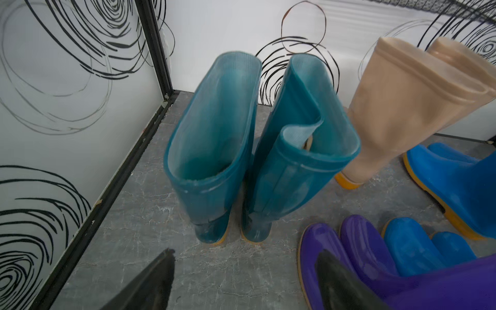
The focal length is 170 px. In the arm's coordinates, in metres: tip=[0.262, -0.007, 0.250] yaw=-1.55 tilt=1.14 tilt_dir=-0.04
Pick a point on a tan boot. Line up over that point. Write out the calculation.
Tan boot: pixel (412, 94)
Spot straight below the gripper: (227, 287)
Offset right in the image ≈ 0.258 m
Offset up in the image ≈ 0.216 m
Image right, in the arm's axes = (cos(yaw), sin(yaw)) = (cos(-1.55), sin(-1.55)) = (0.021, -1.000)
Image up, in the arm's axes = (-sin(yaw), cos(yaw)) = (1.000, 0.021)
Move = offset right * image right + offset up * image up = 0.258 * (0.021, -1.000) + 0.216 * (1.000, 0.021) = (0.221, -0.253) m
Target = tip + move = (0.262, -0.007) + (0.221, -0.253) = (0.483, -0.260) m
Distance to move = sqrt(0.221^2 + (-0.253)^2) = 0.336 m
Lined up before moving (within 0.02 m)? 0.336 >= 0.02, so no
